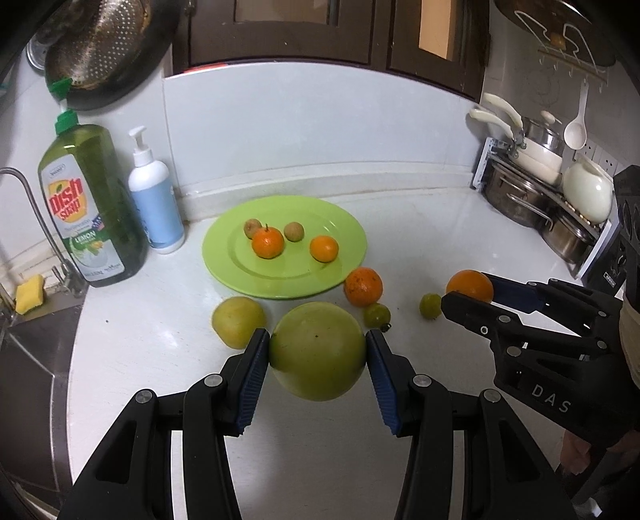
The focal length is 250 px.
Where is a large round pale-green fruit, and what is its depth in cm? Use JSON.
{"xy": [316, 345], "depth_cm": 9.6}
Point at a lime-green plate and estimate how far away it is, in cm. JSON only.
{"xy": [292, 275], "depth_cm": 29.0}
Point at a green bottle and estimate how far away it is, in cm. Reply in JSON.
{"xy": [116, 246], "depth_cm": 23.9}
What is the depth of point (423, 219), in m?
0.418
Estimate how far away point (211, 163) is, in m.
0.340
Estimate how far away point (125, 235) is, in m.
0.250
